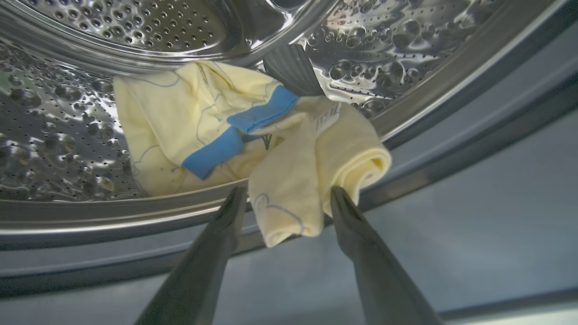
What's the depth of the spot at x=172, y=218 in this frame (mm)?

144

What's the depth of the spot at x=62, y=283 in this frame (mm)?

104

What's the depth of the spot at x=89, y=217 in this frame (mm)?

126

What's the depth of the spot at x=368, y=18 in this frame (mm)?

240

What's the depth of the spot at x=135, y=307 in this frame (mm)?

109

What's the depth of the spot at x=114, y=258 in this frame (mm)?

122

